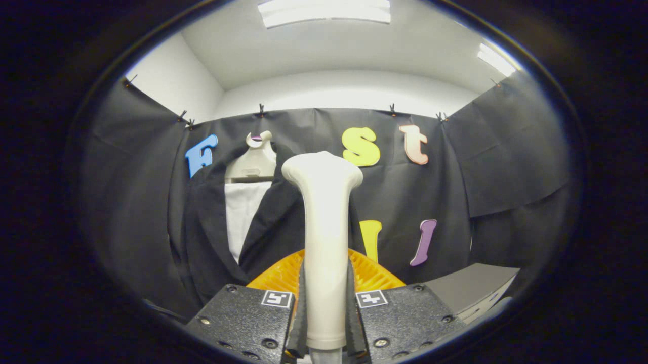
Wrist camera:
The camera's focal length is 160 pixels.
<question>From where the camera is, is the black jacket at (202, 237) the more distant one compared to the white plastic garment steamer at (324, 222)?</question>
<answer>Yes.</answer>
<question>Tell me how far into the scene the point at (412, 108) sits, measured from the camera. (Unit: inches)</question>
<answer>36.2 in.</answer>
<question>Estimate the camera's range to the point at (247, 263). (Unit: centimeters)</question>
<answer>24.3 cm.</answer>
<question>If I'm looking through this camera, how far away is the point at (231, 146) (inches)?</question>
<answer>30.1 in.</answer>
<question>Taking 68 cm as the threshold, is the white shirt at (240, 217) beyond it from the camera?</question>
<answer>No.</answer>
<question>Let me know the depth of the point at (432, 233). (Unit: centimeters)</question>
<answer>71.3 cm.</answer>
